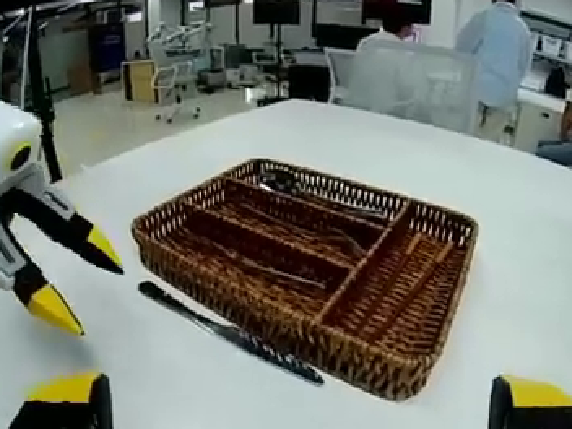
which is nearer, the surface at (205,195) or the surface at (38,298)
The surface at (38,298) is nearer.
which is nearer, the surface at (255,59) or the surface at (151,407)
The surface at (151,407) is nearer.
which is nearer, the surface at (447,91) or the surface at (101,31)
The surface at (447,91) is nearer.
